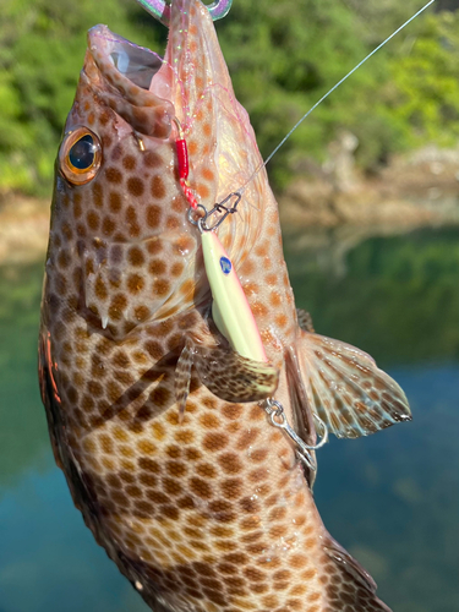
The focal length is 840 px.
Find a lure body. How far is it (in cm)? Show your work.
Pixel: (230, 301)
Endpoints: (205, 231), (253, 360)
Size in pixels = sqrt((253 - 205)**2 + (360 - 231)**2) = 138 px
Real size ~ 5.0 cm
Depth = focal length * real size / size in pixels = 840 * 5.0 / 138 = 30.4 cm
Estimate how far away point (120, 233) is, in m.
0.334
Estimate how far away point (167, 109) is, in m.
0.319
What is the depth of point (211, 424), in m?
0.346
